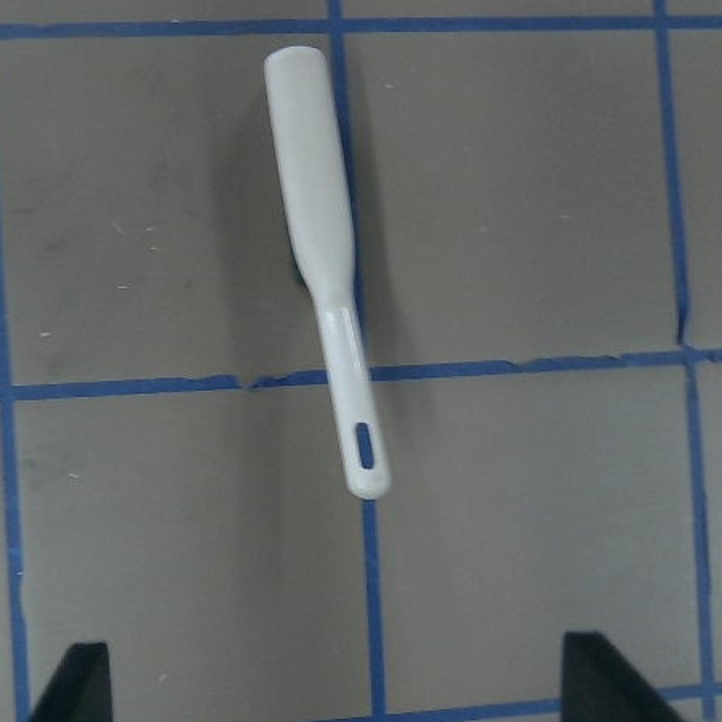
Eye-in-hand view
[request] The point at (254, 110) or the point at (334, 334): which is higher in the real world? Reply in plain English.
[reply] The point at (334, 334) is higher.
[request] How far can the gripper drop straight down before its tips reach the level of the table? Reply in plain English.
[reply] I'd estimate 34 cm.
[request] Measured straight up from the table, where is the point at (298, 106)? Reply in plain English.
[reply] It's 5 cm up.
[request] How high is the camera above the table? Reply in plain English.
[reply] It's 50 cm up.
